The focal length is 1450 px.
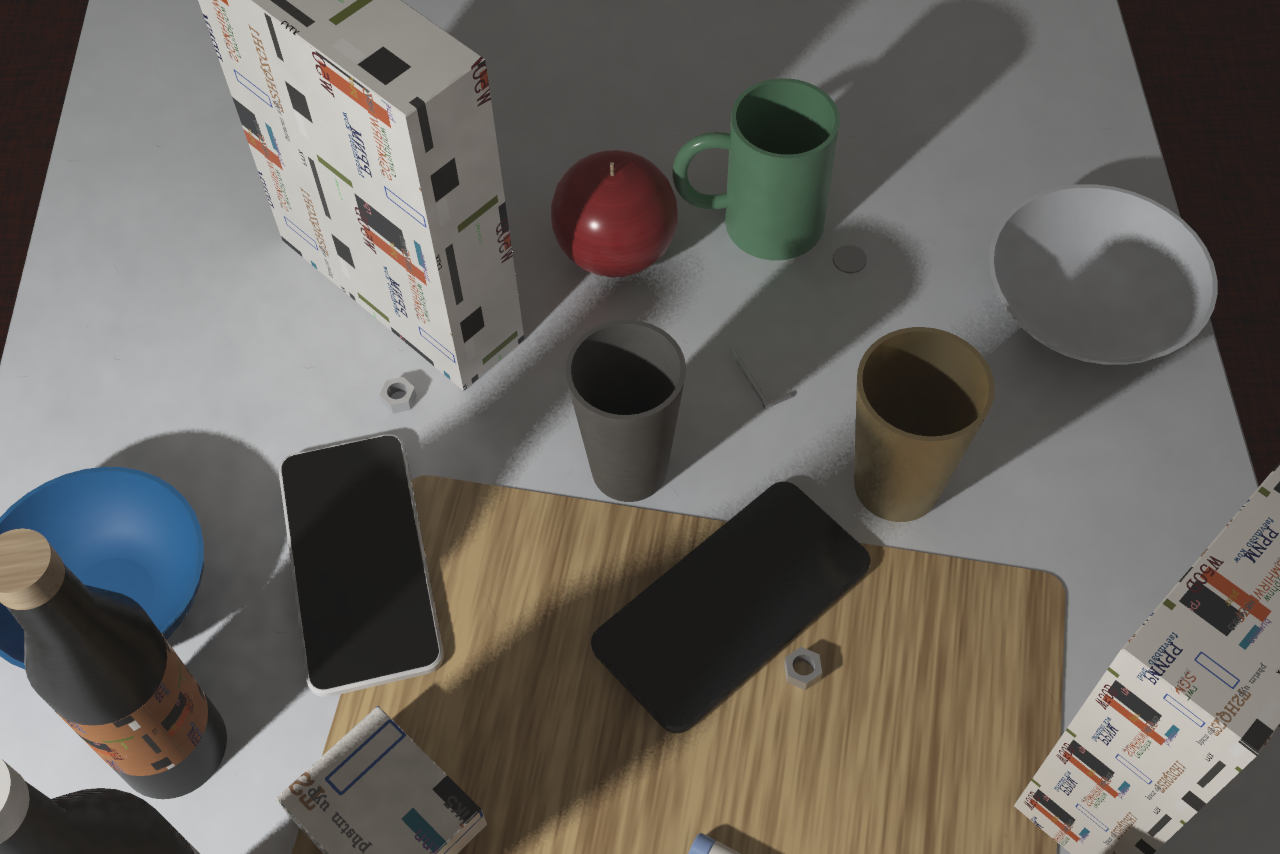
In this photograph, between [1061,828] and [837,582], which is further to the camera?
[837,582]

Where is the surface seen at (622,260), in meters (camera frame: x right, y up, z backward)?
(-0.011, 0.106, -0.927)

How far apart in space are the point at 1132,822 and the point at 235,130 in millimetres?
751

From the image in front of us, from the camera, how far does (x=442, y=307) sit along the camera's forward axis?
852mm

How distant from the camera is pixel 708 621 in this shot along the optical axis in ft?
2.719

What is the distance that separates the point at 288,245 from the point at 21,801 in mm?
557

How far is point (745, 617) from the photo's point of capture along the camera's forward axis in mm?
830

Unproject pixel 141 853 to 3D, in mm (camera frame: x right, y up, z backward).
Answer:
(-195, -167, -566)

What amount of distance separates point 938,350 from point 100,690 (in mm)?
472

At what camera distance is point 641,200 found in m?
0.914

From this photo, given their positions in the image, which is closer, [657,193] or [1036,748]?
[1036,748]

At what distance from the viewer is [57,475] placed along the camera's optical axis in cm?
89.6

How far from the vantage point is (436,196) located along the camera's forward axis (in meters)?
0.774

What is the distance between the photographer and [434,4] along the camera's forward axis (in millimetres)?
1111

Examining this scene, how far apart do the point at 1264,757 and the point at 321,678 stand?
52.2cm

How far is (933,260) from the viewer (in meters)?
0.975
